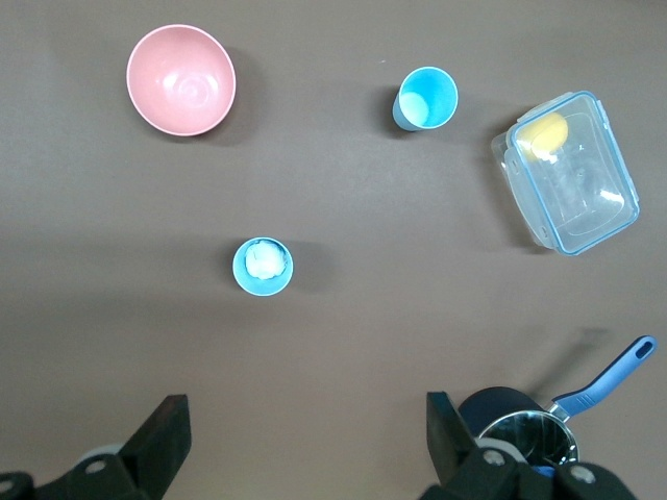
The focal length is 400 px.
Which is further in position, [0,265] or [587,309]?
[587,309]

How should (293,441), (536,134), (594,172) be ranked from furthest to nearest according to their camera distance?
(293,441), (594,172), (536,134)

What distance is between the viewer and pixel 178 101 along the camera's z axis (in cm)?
54.8

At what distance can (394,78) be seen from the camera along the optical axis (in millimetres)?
578

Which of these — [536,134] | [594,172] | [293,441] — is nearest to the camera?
[536,134]

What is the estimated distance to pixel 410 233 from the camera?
61.1 centimetres

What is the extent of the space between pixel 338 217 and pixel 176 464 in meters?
0.48

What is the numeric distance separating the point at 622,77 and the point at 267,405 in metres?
0.74

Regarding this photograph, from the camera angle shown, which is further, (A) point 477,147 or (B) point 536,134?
(A) point 477,147

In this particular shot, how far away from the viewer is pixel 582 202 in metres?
0.59

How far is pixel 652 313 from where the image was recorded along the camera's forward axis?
66.3 cm

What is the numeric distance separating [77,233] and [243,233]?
0.764 ft

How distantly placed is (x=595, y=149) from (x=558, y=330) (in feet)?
0.94

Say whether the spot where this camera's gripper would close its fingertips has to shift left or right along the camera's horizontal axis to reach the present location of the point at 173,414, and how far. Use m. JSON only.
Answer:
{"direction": "left", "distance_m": 0.043}

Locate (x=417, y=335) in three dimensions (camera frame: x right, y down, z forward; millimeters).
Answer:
(128, 133, 635)

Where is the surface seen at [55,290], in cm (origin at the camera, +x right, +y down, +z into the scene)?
(-40.4, 5.6, 57.7)

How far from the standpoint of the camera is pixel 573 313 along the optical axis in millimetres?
652

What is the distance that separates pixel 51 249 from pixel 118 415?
0.27m

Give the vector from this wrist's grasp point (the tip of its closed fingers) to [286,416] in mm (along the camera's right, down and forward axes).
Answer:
(-68, 200, 471)

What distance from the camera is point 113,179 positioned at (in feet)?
1.85

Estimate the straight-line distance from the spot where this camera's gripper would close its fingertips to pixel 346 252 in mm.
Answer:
448

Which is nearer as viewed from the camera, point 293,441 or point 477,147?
point 477,147

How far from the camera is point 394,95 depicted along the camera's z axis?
581mm

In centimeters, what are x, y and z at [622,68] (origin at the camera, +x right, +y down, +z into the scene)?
(43.3, -27.7, 60.3)

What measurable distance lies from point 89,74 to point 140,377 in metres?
0.44

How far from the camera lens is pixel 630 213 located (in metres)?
0.58

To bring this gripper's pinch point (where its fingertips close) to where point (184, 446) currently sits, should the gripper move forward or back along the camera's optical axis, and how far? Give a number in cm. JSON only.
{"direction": "back", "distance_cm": 1.8}
